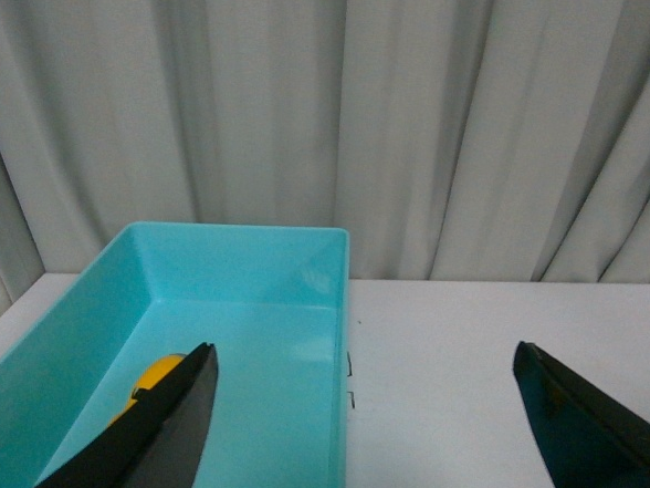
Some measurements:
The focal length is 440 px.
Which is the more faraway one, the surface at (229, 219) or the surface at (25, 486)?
the surface at (229, 219)
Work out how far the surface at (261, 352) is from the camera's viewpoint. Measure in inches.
17.7 in
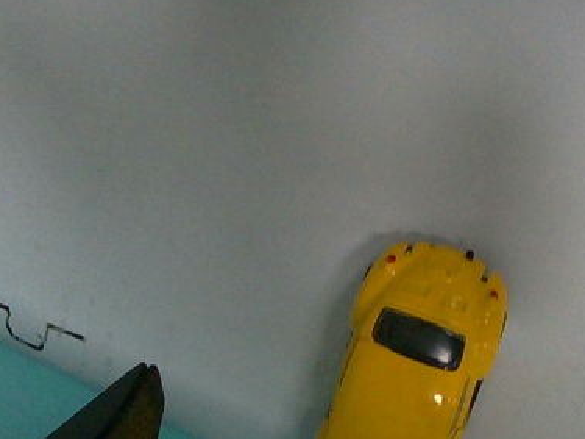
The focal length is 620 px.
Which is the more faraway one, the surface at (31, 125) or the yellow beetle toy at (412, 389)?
the surface at (31, 125)
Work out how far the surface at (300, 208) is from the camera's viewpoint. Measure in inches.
8.2 in
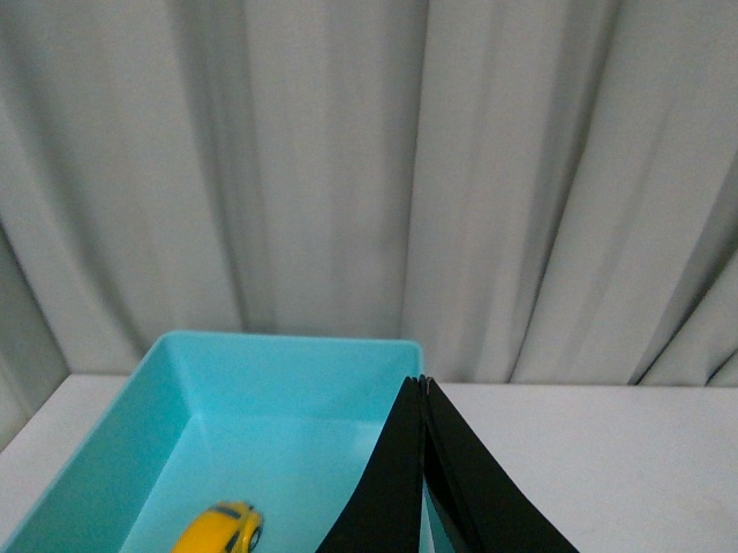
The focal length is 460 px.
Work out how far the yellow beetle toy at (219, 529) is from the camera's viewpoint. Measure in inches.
13.1 in
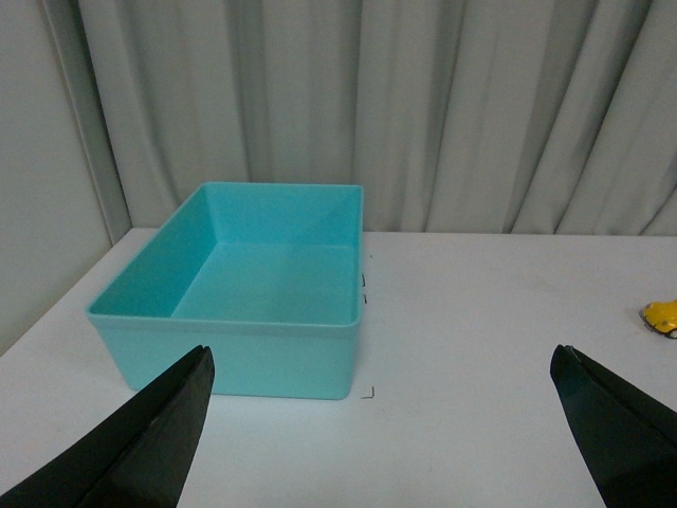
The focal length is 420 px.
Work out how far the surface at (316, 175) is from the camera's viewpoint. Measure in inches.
25.1 in
